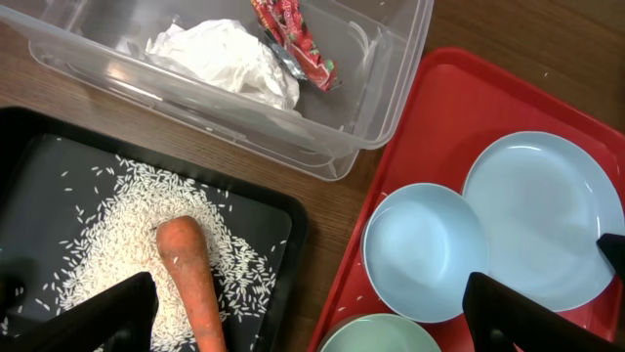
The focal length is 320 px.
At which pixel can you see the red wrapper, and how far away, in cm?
[292,39], 31.7 cm

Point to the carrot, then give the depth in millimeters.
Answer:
(190, 279), 253 millimeters

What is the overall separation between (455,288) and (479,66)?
0.25 m

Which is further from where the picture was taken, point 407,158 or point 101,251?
point 407,158

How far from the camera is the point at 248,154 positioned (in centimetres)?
31.2

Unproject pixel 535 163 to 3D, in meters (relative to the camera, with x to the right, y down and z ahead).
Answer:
(0.258, -0.015, 0.365)

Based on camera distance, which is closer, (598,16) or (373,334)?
(373,334)

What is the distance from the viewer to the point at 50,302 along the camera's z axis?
260 mm

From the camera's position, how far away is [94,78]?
11.70 inches

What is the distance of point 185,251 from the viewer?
25.2cm

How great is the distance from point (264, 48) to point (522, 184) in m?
0.32

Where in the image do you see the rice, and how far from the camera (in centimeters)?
(107,243), 27.4 centimeters

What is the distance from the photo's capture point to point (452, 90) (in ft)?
1.19

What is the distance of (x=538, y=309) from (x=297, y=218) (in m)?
0.24

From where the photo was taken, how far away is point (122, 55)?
206 millimetres

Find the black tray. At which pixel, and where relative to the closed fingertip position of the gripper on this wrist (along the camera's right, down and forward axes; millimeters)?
(40, 167), offset (-240, -42, 182)

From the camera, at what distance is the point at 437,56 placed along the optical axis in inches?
14.15

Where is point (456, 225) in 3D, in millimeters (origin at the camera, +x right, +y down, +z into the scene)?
(138, 47, 305)

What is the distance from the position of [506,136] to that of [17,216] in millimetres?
481

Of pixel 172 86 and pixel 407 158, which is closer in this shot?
pixel 172 86

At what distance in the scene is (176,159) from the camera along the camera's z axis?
0.28 metres

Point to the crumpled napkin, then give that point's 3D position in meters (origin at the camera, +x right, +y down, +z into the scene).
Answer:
(225, 54), at (-0.077, -0.107, 0.276)
